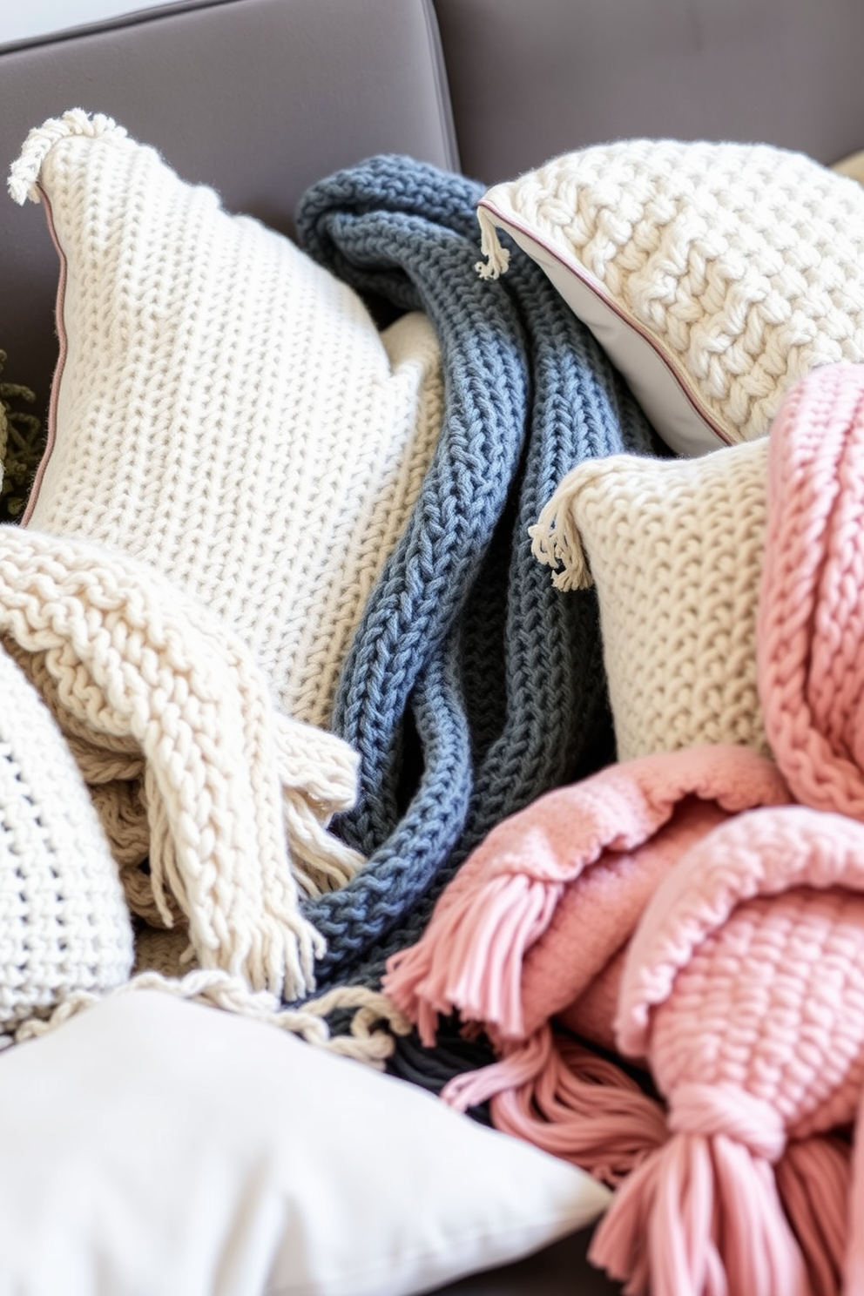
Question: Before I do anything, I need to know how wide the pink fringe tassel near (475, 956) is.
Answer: Approximately 8.5 cm

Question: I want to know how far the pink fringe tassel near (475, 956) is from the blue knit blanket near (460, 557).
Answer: Approximately 38.6 cm

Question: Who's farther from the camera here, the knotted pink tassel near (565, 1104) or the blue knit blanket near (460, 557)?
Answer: The blue knit blanket

